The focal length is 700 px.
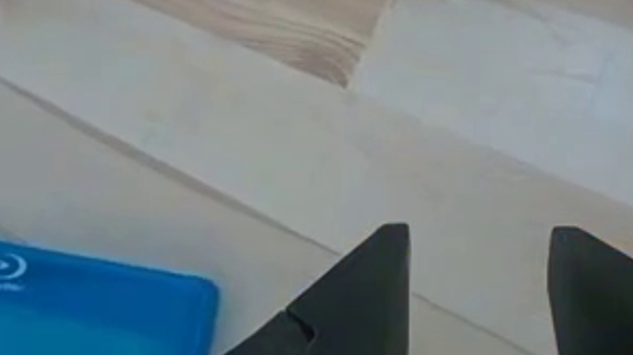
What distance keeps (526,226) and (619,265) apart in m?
0.096

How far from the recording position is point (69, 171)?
0.807 ft

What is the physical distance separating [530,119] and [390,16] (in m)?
0.054

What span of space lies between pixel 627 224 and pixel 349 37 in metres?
0.097

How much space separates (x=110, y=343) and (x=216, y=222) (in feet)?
0.148

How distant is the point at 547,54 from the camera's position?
18.5 cm

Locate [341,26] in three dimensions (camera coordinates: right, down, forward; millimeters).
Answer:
(8, -46, 213)

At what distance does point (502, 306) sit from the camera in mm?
180

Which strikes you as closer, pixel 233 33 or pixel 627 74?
pixel 627 74

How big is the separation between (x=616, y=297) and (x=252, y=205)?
0.149 meters

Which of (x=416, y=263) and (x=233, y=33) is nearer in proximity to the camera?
(x=416, y=263)

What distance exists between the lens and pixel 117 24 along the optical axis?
0.250 metres

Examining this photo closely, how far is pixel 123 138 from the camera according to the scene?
0.239 m

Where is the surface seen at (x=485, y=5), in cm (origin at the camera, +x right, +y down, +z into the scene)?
(4.9, -5.0, 19.5)

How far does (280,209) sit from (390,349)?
129mm

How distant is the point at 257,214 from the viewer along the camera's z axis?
214mm

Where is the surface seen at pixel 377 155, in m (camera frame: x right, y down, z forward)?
(0.018, -0.006, 0.201)

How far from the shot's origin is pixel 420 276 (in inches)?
7.48

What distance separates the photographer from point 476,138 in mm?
190

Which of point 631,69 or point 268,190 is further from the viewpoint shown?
point 268,190

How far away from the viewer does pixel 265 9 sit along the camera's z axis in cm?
22.6
